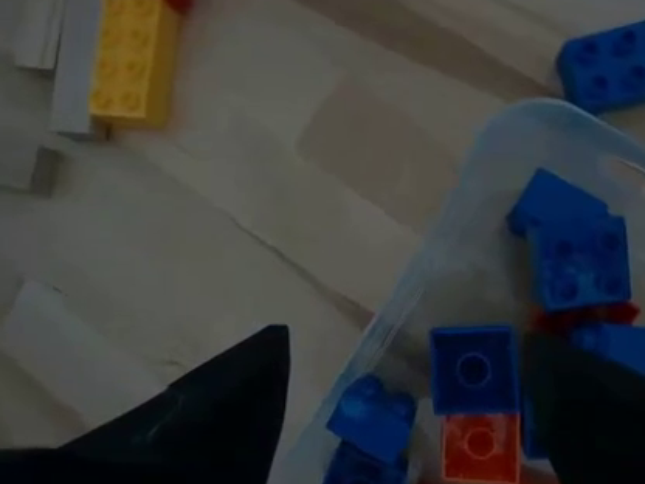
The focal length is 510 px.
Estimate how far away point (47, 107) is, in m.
0.277
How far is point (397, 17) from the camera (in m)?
0.252
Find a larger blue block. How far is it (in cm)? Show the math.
Position in the image: (371, 421)
Opposite edges: (341, 399), (408, 435)
Size in the image = sqrt((408 - 341)**2 + (435 - 399)**2) = 76 px
True size ~ 3.1 cm
Distance from the camera = focal length * true size / size in the image = 510 * 3.1 / 76 = 20.8 cm
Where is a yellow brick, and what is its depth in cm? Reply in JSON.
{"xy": [140, 22], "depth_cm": 25.1}
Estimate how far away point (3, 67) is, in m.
0.283
